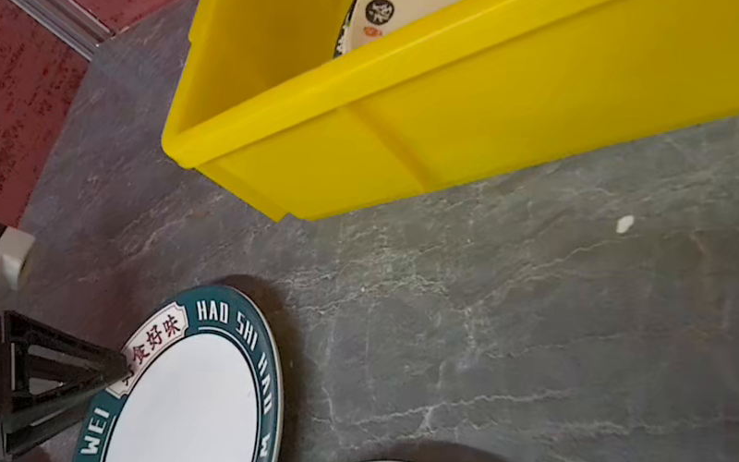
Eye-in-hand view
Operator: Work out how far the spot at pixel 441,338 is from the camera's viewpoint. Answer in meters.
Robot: 0.283
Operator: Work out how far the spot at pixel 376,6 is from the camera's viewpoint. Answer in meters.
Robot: 0.379
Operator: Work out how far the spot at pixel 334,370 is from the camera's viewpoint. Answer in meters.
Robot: 0.311
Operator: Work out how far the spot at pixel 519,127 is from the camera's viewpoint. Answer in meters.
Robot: 0.275
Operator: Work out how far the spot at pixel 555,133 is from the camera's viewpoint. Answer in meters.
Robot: 0.275
